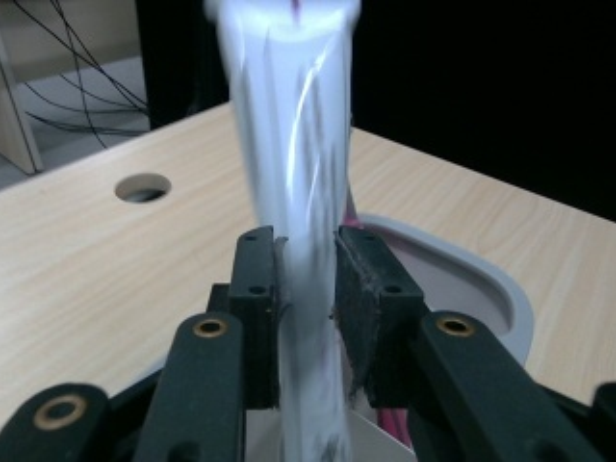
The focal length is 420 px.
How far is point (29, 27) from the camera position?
3.911 feet

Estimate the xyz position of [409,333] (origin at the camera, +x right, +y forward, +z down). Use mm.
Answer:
(18, 77, 19)

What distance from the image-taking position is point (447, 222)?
1.207 feet

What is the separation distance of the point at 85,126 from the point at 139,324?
1684 millimetres

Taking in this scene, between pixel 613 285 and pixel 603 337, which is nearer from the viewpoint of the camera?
pixel 603 337

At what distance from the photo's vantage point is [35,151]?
1380mm

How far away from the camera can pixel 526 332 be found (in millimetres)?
131

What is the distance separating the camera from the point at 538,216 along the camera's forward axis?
15.36 inches

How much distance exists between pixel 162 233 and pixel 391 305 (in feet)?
0.896

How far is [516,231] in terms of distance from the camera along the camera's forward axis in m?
0.367

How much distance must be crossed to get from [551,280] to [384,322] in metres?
0.299

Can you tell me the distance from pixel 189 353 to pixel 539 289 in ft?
1.030

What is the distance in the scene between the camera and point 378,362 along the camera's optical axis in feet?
0.256

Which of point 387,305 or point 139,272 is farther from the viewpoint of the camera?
point 139,272

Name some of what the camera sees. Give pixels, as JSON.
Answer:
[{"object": "tube", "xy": [299, 193]}]

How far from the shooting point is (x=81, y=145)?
1.544 metres

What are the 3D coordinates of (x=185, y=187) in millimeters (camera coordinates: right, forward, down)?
(-111, 369, -39)

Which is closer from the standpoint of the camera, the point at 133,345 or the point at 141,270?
the point at 133,345
